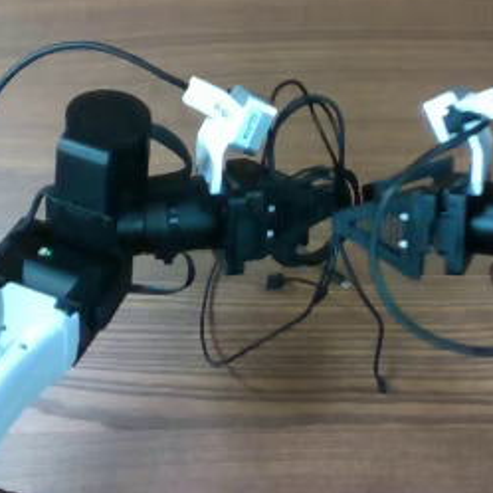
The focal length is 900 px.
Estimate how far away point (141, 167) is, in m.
0.612
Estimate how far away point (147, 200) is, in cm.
64.8
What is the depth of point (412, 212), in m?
0.637
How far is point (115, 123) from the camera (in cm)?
59.2
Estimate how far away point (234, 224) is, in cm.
64.1
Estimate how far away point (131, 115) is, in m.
0.601
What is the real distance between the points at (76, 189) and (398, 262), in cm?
23.4
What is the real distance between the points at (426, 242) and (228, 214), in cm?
14.1
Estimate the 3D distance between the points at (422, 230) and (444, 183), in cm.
4.2
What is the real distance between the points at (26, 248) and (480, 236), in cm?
32.1
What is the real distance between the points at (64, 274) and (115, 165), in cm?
7.8
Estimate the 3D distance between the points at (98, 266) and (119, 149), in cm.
7.8
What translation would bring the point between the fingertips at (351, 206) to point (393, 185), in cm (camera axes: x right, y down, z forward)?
3.7, -1.8, 2.9
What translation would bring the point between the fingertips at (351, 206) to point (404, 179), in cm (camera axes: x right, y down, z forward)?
4.6, -2.3, 2.4
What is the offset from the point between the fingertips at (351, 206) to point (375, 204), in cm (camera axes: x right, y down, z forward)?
1.2, -0.1, -6.3
